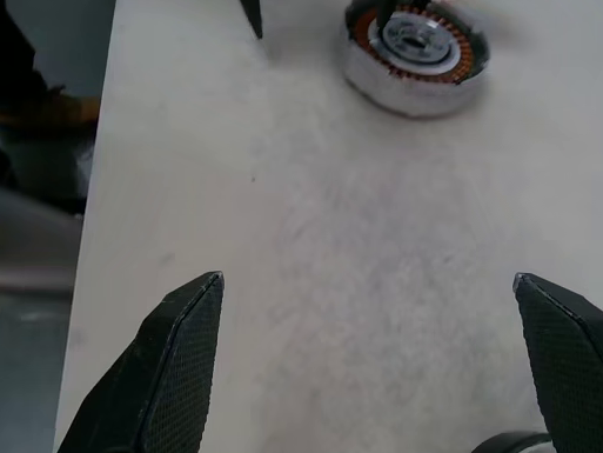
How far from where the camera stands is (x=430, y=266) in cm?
21.0

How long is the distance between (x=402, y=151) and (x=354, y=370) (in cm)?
12.4

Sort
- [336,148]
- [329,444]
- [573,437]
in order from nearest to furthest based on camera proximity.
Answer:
[573,437], [329,444], [336,148]

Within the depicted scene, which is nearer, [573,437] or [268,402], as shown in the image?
[573,437]

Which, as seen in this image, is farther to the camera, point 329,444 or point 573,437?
point 329,444

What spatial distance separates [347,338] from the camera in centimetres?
18.5

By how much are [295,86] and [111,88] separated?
98 mm

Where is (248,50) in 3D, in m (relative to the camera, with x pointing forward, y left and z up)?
(0.277, 0.031, 0.105)

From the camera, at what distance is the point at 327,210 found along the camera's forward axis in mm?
219

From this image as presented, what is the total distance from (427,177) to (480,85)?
0.08 meters

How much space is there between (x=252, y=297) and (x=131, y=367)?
116 millimetres

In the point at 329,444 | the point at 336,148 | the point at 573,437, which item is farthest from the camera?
the point at 336,148

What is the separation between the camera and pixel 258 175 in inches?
8.83

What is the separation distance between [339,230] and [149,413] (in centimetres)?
15.5

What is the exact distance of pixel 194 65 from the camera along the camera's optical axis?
0.26 meters

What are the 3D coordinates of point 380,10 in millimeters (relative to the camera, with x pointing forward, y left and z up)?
(245, -42, 116)

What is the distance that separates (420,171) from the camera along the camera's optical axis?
243 millimetres

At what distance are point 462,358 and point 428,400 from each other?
0.02 metres

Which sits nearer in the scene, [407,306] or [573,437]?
[573,437]

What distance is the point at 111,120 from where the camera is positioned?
0.23m

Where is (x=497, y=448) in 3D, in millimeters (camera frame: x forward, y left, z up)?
(150, -65, -73)

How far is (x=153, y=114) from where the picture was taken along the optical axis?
0.775 feet

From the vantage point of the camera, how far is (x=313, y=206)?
21.9cm
